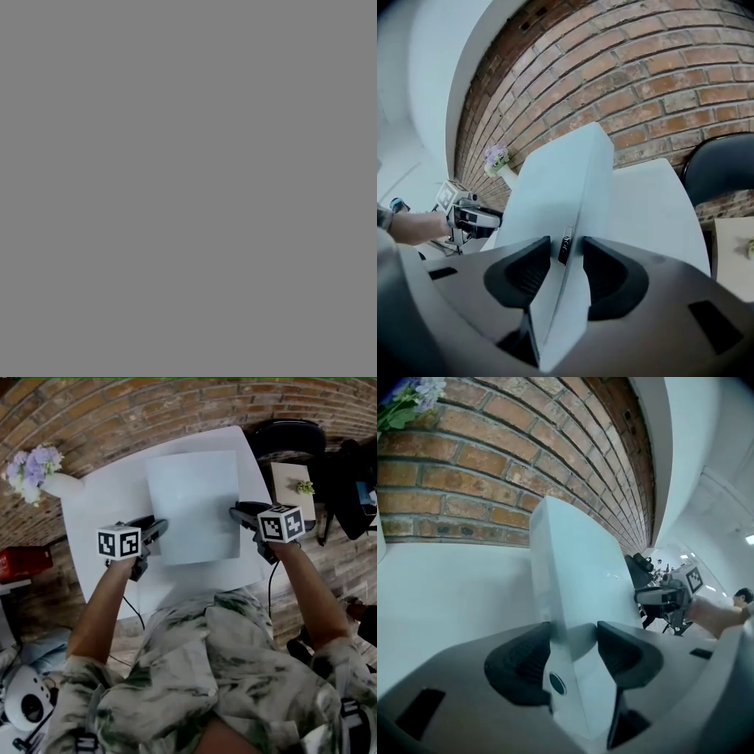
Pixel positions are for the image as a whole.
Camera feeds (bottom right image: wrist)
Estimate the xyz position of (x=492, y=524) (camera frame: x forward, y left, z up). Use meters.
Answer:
(0.283, 0.209, 0.117)

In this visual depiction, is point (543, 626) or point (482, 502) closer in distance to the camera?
point (543, 626)

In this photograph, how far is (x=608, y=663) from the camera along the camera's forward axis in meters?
0.07

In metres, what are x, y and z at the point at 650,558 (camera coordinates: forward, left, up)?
(2.800, -2.524, 0.217)

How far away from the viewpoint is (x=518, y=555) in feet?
1.19

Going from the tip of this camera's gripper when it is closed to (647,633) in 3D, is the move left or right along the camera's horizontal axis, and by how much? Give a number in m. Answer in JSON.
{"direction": "right", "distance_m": 0.037}

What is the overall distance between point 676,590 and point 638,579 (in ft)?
4.65

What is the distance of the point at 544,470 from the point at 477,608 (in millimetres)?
366

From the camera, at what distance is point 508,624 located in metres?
0.19

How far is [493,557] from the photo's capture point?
11.48 inches

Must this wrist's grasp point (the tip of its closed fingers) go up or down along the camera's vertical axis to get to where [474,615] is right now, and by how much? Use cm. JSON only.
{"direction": "down", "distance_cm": 3.5}

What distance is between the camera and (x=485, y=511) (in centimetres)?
24.7

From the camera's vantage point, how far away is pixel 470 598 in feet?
0.59

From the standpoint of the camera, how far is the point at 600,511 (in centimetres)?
51.1

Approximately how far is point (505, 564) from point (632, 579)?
1.57 meters

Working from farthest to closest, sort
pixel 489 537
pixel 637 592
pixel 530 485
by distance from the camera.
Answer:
1. pixel 489 537
2. pixel 530 485
3. pixel 637 592

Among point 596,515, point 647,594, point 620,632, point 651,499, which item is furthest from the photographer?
point 651,499

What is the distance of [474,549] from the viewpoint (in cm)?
26.8

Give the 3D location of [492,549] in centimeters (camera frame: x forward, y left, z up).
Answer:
(31.5, 22.5, 5.1)

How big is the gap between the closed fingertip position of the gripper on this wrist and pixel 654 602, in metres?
0.21

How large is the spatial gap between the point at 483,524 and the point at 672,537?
4.06 metres

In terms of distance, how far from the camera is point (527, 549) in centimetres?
41.2

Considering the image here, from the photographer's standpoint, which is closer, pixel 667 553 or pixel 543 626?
pixel 543 626

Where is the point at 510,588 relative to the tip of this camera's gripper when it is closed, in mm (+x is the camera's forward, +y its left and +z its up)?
(145, 148, -1)

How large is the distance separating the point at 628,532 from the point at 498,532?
1074mm

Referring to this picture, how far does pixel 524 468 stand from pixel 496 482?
0.260ft

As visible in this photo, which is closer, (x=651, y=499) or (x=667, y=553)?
(x=651, y=499)
